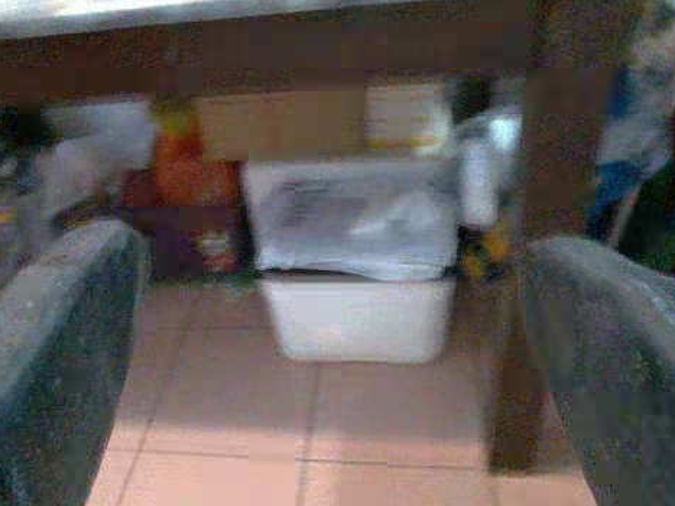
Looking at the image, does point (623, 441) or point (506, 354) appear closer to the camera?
point (623, 441)

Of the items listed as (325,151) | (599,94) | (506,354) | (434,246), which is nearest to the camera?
(599,94)

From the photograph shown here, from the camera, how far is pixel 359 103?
39.69 inches

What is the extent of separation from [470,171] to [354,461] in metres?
0.496

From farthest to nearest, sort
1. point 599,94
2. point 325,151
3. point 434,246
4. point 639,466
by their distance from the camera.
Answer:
point 325,151 > point 434,246 > point 599,94 > point 639,466

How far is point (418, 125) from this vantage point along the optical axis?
3.467ft

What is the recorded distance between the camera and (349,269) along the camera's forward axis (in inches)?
35.49

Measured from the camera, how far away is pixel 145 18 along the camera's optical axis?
450 millimetres

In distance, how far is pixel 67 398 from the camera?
68 millimetres

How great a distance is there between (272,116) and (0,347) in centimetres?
99.4

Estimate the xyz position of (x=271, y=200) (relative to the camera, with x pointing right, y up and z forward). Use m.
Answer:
(-0.116, 0.092, 1.009)

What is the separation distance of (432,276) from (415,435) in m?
0.254

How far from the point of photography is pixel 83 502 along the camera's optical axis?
0.075m

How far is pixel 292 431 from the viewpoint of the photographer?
3.151 feet

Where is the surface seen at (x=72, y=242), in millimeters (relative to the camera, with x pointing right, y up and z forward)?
(-39, 2, 84)

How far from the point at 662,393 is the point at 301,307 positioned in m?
0.906

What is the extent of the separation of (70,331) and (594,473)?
0.072m

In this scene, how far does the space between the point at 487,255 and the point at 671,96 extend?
373 mm

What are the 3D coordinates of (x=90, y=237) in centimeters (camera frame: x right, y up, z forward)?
(-3.7, 0.2, 8.6)

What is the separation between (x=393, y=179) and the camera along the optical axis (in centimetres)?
102.0

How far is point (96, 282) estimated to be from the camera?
0.254ft

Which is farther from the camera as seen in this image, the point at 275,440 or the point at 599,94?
the point at 275,440
